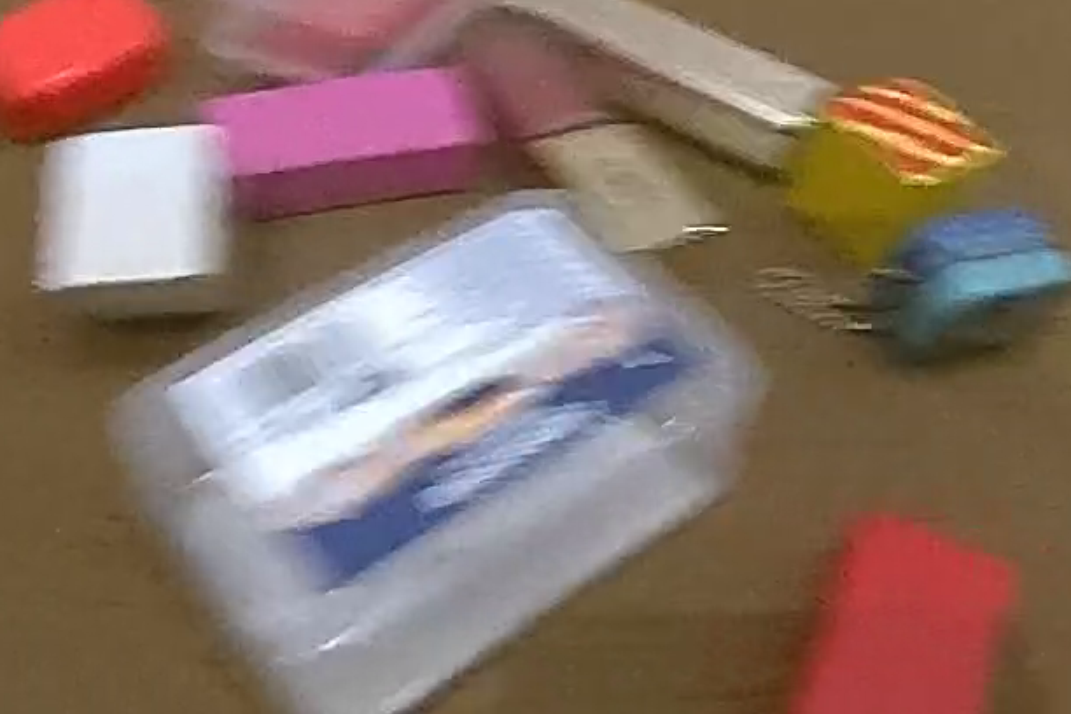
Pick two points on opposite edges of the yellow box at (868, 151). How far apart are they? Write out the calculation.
Actual span ≈ 3.5 cm
Edge pixels: (821, 109), (939, 215)
Apparent span = √((939 − 821)² + (215 − 109)²) = 159 px
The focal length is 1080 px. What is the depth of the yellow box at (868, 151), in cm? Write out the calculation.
Depth = focal length × actual span ÷ apparent span = 1080 × 3.5 ÷ 159 = 23.8 cm
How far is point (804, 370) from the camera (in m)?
0.21
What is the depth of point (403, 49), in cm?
24.0
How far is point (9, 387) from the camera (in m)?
0.18
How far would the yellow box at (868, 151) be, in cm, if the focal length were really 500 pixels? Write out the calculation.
Depth = focal length × actual span ÷ apparent span = 500 × 3.5 ÷ 159 = 11.0 cm
